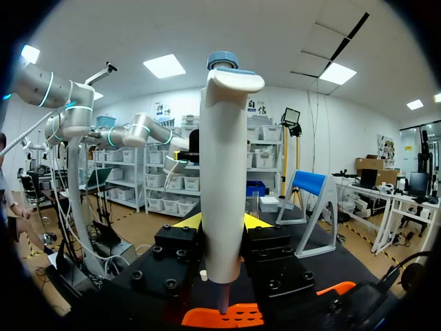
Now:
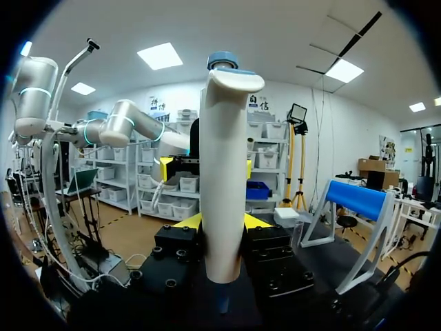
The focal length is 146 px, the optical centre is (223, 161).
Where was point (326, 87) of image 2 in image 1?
[322, 89]
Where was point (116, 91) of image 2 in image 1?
[123, 98]
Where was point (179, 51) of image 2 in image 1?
[182, 61]
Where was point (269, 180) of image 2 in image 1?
[267, 179]
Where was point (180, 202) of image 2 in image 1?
[184, 199]
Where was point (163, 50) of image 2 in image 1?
[167, 61]
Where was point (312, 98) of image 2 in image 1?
[308, 101]
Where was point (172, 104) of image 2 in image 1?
[177, 110]
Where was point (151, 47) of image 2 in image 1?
[156, 58]
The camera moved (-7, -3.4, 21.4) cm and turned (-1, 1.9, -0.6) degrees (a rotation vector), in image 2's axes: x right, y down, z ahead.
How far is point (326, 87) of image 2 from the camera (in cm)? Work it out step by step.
In image 1: (322, 89)
Lens distortion: too large to triangulate
Depth ≈ 216.0 cm
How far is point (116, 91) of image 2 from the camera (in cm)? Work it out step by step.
In image 1: (123, 98)
Lens distortion: too large to triangulate
Depth ≈ 257.0 cm
